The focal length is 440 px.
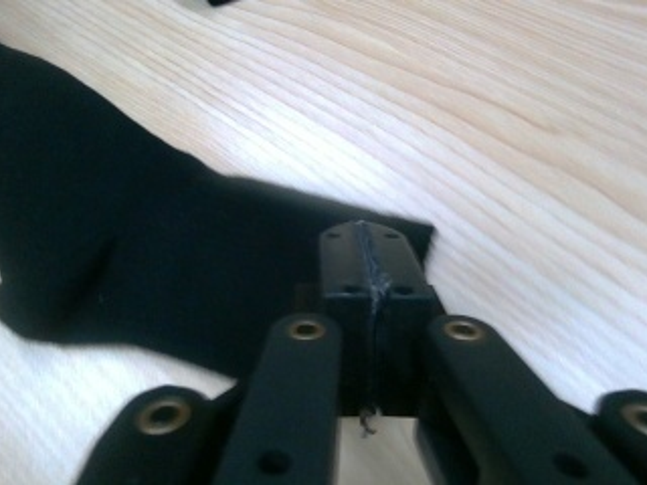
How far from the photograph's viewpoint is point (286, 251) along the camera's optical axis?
0.161 meters

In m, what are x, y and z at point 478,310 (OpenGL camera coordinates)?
(0.053, -0.023, -0.152)

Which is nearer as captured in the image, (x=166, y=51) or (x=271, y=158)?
(x=271, y=158)

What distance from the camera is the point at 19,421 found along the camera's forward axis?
14.3 cm

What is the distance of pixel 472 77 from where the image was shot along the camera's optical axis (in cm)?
19.5

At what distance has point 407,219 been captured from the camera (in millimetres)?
167

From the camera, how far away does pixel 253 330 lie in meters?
0.143

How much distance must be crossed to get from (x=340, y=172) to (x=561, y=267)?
88 mm

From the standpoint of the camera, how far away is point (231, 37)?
0.698ft

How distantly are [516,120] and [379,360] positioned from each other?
0.145 metres

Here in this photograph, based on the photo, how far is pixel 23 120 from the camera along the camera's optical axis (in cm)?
19.0

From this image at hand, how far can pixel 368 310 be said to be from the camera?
8.0 centimetres

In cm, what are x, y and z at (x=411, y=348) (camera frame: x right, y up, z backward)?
(1.6, -1.9, -7.9)

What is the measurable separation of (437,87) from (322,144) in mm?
58

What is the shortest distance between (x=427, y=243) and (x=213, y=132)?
0.335ft

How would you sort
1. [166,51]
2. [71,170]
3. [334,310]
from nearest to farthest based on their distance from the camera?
1. [334,310]
2. [71,170]
3. [166,51]

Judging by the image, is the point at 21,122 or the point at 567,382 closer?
the point at 567,382

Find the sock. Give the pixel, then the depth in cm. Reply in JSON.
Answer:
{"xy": [87, 231], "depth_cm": 16.7}
